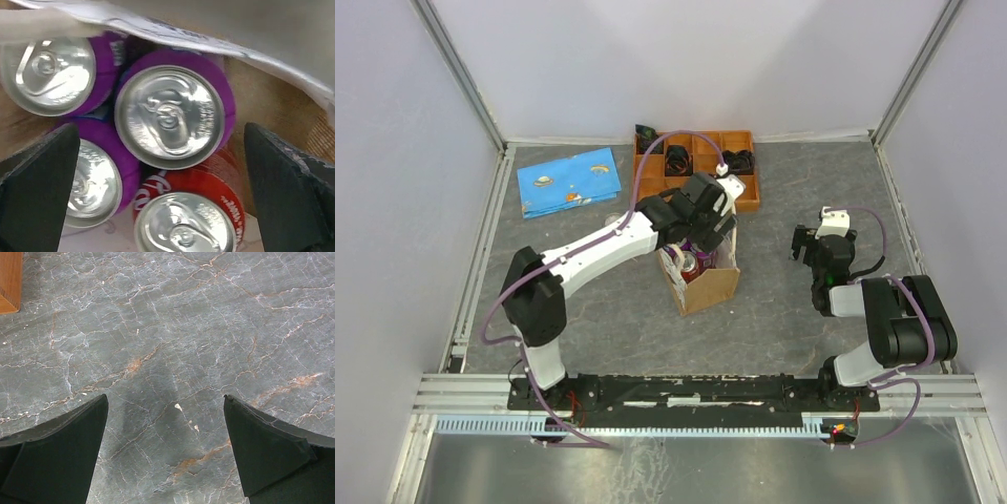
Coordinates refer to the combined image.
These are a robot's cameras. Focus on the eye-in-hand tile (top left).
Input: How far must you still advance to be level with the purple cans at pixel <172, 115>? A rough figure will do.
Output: 1cm ahead.
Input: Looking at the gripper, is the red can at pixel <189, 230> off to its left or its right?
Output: I'm going with right.
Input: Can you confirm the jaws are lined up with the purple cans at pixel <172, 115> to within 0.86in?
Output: Yep.
